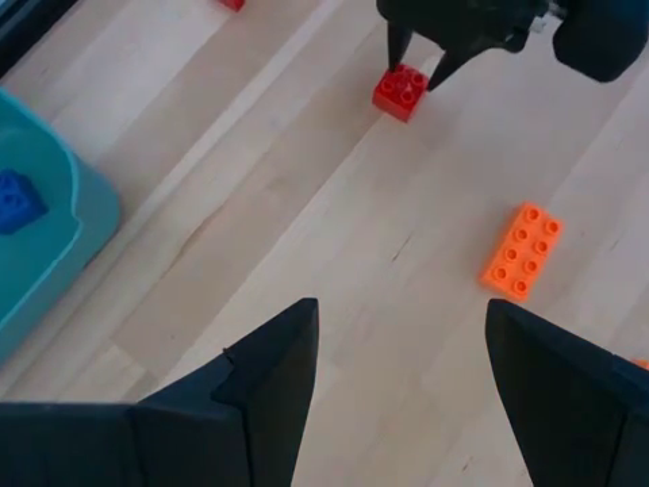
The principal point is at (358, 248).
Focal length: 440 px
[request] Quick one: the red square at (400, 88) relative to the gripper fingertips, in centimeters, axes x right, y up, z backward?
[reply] 2.1, 13.6, -21.1
